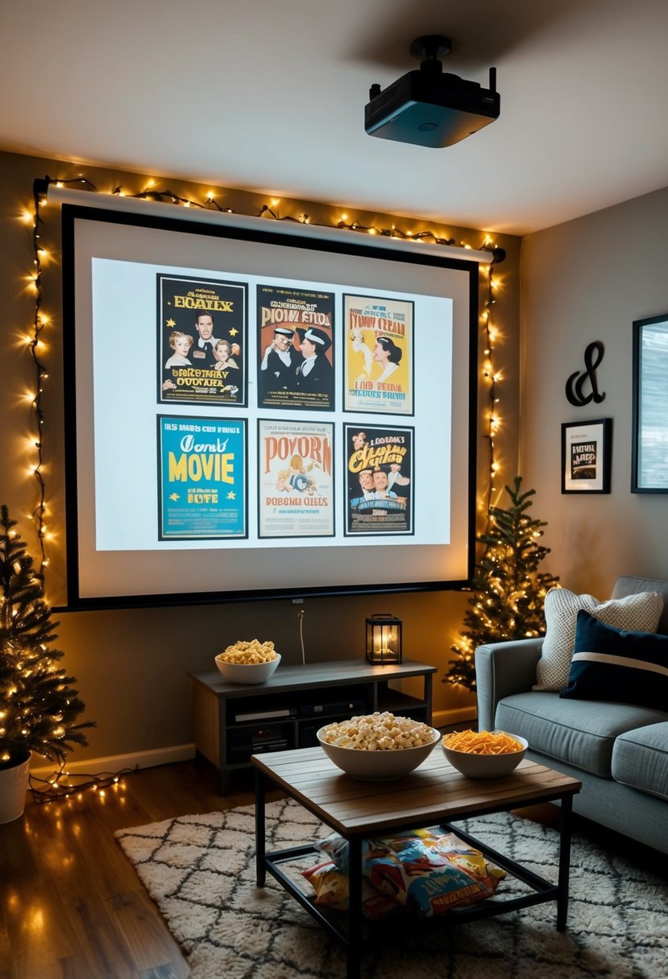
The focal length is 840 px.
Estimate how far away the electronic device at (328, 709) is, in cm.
396.9
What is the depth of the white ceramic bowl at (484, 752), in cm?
252.5
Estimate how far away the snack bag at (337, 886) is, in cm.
243.4
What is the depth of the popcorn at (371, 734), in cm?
252.0
